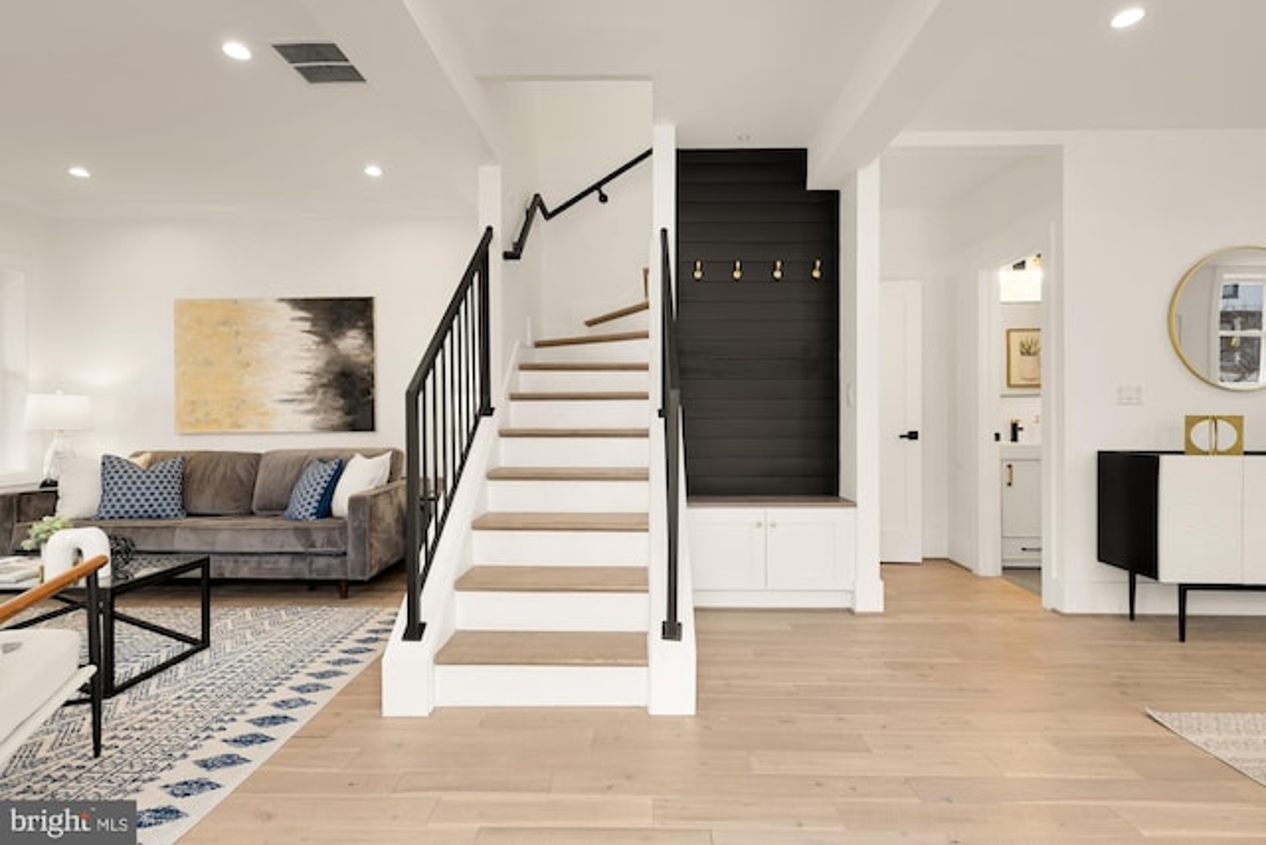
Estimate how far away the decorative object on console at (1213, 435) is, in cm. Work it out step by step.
Opposite edges: (1183, 435), (1244, 435)
Actual size ≈ 32.5 cm
Apparent size = 1244 − 1183 = 61 px
Focal length ≈ 770 px
Depth = focal length × actual size / apparent size = 770 × 32.5 / 61 = 410.2 cm
